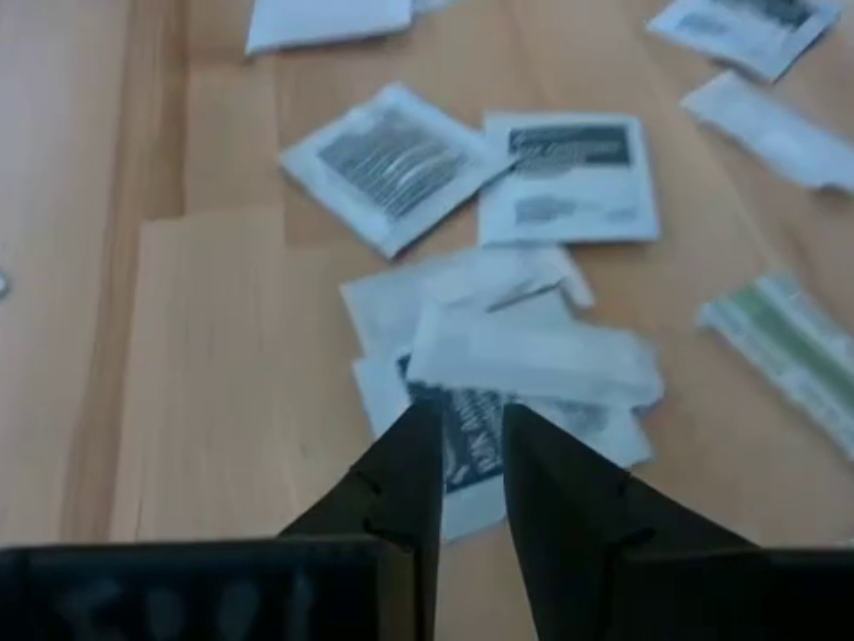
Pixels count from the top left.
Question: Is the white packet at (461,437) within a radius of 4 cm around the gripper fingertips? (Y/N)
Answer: Y

